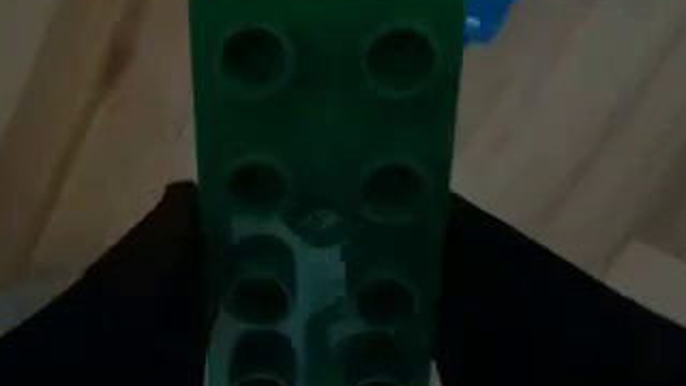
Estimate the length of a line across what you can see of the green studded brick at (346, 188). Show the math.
Physical span ≈ 3.1 cm
Edge pixels: (198, 188), (449, 188)
Span in pixels = 449 - 198 = 251 px
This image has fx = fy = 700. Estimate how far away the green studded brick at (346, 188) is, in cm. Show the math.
Distance = focal length · physical span / span in pixels = 700 · 3.1 / 251 = 8.6 cm
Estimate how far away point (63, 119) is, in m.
0.225
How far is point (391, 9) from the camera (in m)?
0.075
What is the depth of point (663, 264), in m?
0.243
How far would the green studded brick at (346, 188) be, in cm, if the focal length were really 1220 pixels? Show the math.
Distance = focal length · physical span / span in pixels = 1220 · 3.1 / 251 = 15.1 cm
